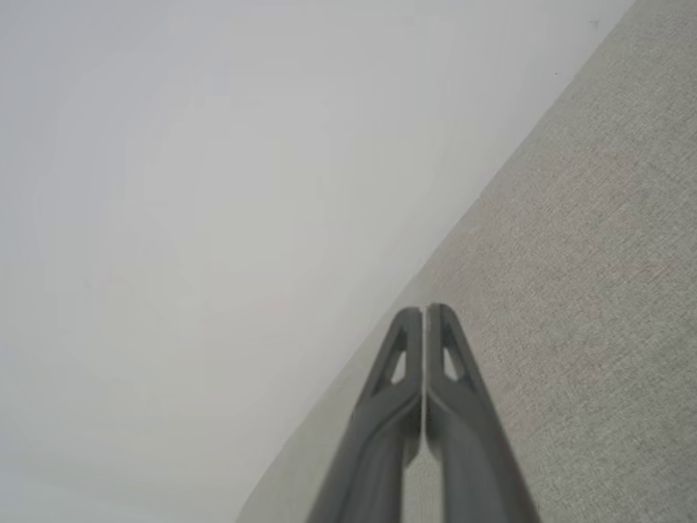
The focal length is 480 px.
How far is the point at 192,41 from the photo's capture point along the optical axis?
577mm

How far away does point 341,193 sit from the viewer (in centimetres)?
65.2

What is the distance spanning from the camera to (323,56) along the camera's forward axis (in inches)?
22.71

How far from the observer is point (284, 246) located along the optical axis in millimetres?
690

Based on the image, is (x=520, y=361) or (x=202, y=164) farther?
(x=202, y=164)

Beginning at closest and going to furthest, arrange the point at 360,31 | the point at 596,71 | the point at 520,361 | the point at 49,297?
1. the point at 520,361
2. the point at 596,71
3. the point at 360,31
4. the point at 49,297

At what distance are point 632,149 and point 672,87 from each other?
0.04 m

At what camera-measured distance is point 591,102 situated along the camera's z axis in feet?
1.07

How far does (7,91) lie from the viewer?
1.937 ft

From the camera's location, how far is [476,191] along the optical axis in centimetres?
64.0

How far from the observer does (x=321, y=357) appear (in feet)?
2.55

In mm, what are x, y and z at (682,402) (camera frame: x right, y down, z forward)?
(125, 53, 161)

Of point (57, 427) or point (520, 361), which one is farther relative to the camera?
point (57, 427)

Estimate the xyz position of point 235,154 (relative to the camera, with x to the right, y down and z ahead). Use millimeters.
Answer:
(-141, -136, 635)

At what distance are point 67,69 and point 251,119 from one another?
0.672 feet

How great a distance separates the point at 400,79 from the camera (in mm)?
583

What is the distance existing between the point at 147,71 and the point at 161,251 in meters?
0.23

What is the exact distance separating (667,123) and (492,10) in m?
0.37

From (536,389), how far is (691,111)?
0.545 ft

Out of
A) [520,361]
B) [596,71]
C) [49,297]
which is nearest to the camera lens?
[520,361]

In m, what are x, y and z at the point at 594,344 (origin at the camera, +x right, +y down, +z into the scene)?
(0.116, 0.039, 0.211)

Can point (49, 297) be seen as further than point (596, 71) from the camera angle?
Yes

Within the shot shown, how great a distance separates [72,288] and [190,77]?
351mm
